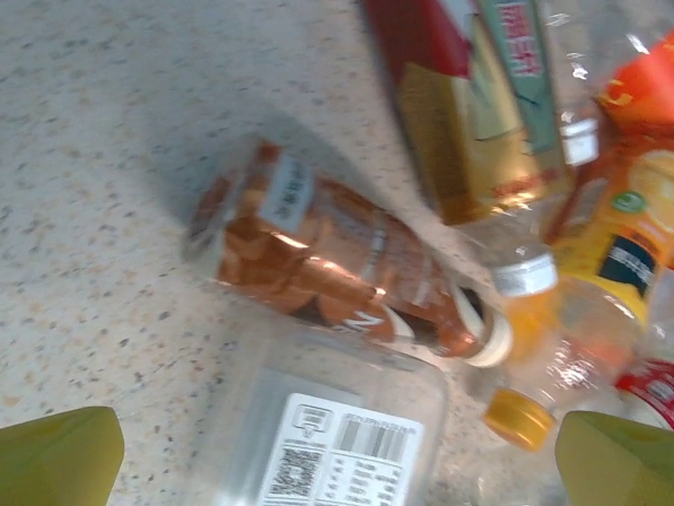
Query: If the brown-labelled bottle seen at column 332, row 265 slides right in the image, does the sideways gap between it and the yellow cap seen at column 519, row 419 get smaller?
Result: Yes
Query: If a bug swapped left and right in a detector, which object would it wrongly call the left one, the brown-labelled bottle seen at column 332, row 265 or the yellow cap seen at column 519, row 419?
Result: The yellow cap
